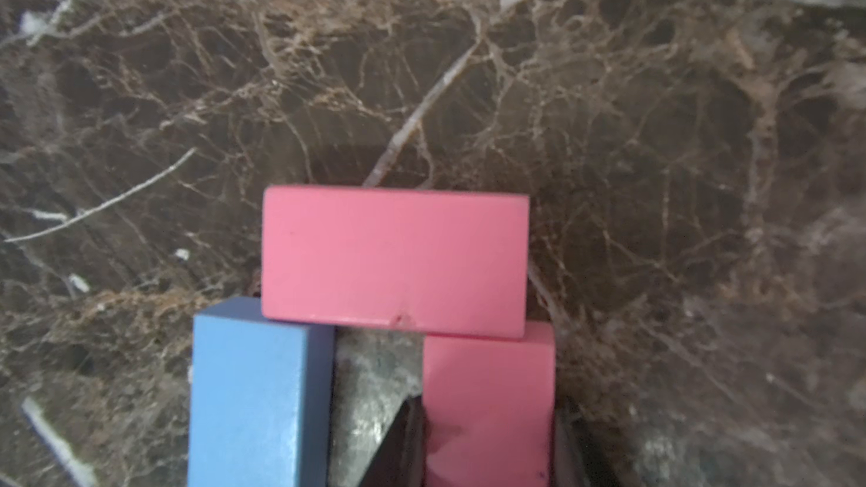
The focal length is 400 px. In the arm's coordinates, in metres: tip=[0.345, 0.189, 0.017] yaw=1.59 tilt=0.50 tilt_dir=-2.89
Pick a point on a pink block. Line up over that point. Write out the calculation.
Pink block: at (487, 476)
Spot straight below the gripper: (487, 420)
Error right in the picture ≈ 0.002 m
Error up in the picture ≈ -0.007 m
Picture right, in the arm's axes = (cos(yaw), sin(yaw)) = (cos(1.59), sin(1.59)) = (-0.019, 1.000)
Picture up, in the arm's axes = (-sin(yaw), cos(yaw)) = (-1.000, -0.019)
Move = error right · picture right + error up · picture up = 0.002 · (-0.019, 1.000) + (-0.007) · (-1.000, -0.019) = (0.007, 0.002) m
Goal = tip + move = (0.345, 0.189) + (0.007, 0.002) = (0.352, 0.191) m
Distance to move = √(0.007² + 0.002²) = 0.007 m
Already lined up (within 0.02 m)? 0.007 < 0.02, so yes
